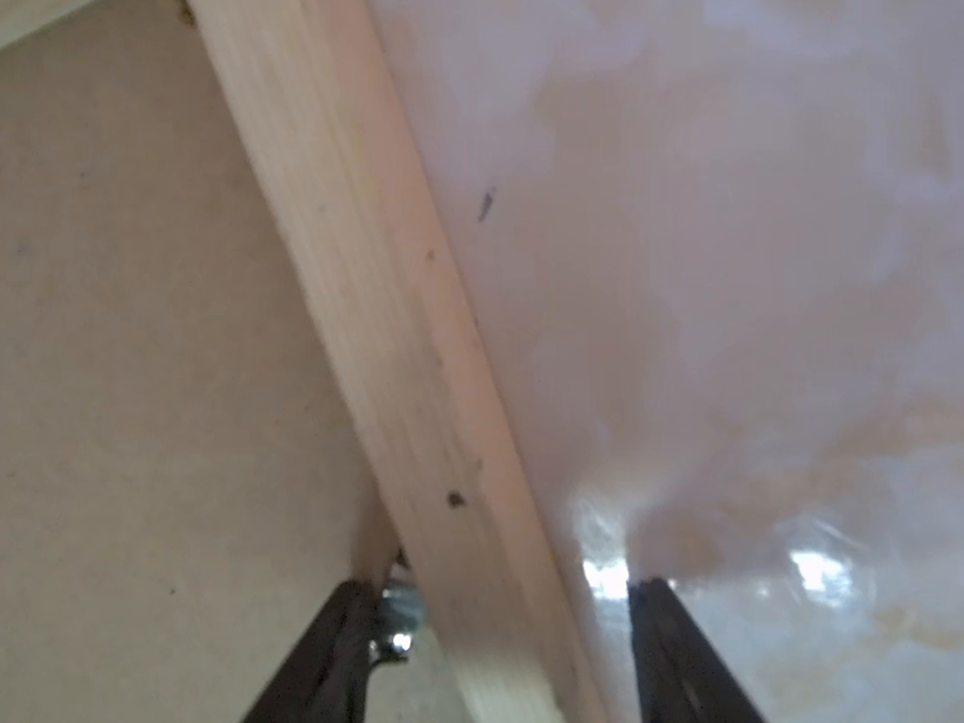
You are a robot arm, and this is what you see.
gripper tip distance to the plain brown backing board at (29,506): 9.1 centimetres
